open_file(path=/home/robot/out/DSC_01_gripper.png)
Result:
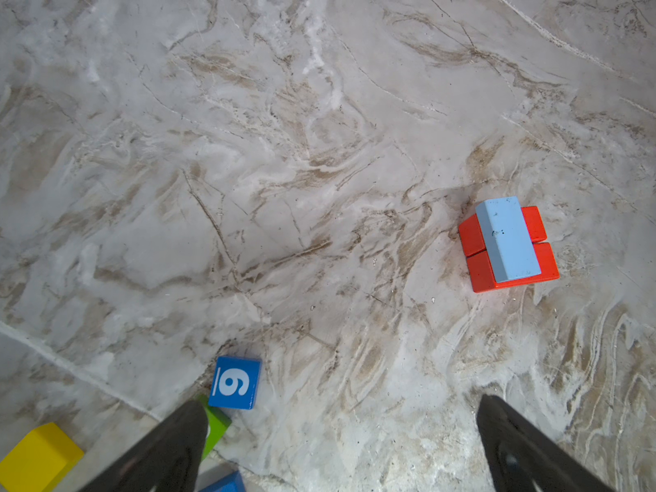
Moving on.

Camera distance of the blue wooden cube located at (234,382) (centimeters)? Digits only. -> 19.4
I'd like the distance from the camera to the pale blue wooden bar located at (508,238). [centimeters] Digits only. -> 20.5
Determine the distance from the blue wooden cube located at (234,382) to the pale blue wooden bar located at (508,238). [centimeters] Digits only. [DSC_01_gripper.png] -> 22.4
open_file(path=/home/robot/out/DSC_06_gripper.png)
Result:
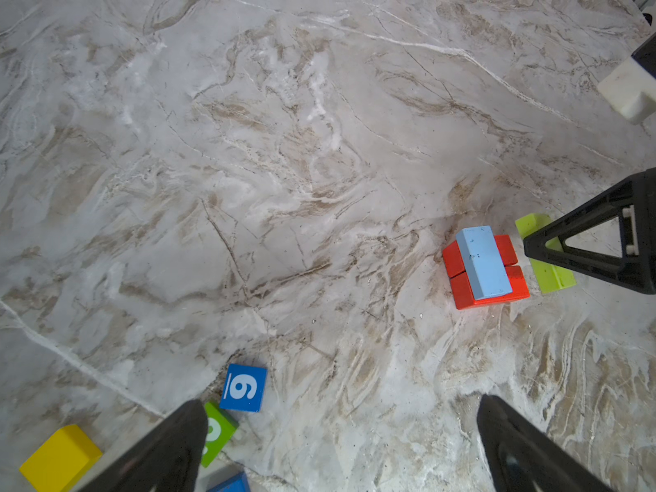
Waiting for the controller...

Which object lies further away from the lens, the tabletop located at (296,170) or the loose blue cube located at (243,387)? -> tabletop
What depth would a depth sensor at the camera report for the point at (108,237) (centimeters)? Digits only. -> 26.2
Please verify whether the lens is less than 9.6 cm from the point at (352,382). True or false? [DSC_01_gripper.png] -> false
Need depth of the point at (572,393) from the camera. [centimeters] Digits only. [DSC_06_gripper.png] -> 24.9
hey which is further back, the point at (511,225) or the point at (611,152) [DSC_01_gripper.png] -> point at (611,152)
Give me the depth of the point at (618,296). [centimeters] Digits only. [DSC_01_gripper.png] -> 24.6
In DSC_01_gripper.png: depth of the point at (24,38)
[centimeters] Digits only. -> 27.3
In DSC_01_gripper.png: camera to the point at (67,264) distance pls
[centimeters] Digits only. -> 22.3
